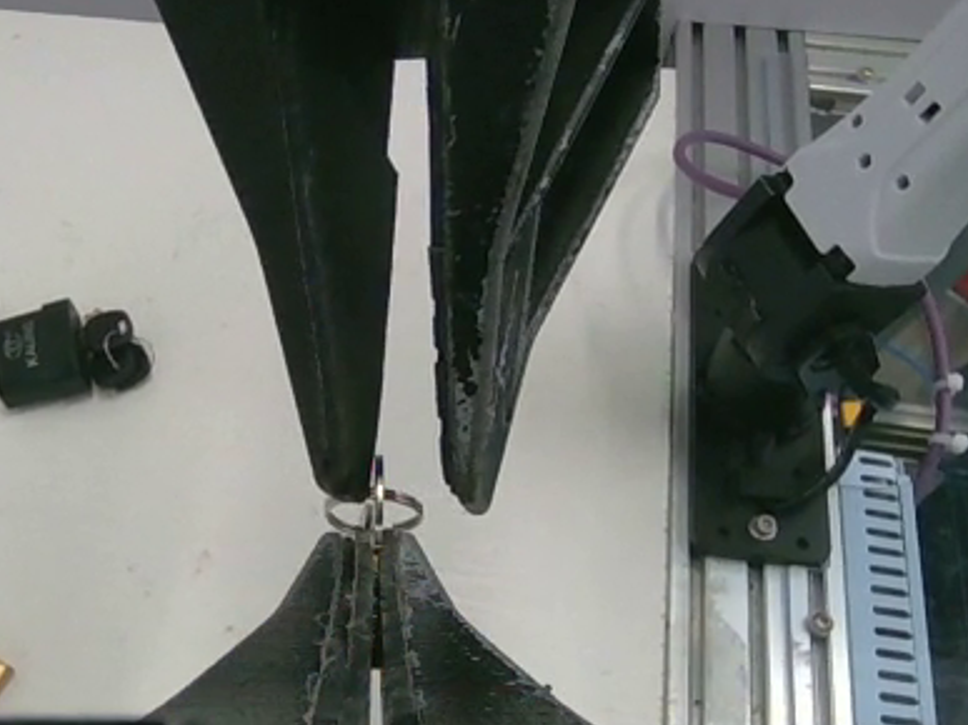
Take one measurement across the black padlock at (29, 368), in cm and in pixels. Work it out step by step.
True span ≈ 5.3 cm
Opposite edges: (28, 406), (31, 314)
Span in the image = sqrt((31 - 28)^2 + (406 - 314)^2) = 92 px
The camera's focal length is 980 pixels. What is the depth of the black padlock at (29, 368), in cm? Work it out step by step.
Depth = focal length * true span / span in the image = 980 * 5.3 / 92 = 56.5 cm
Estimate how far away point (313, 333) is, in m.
0.13
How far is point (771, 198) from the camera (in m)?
0.43
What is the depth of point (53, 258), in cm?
60.6
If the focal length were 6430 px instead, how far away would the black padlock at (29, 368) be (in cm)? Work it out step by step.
Depth = focal length * true span / span in the image = 6430 * 5.3 / 92 = 370.4 cm
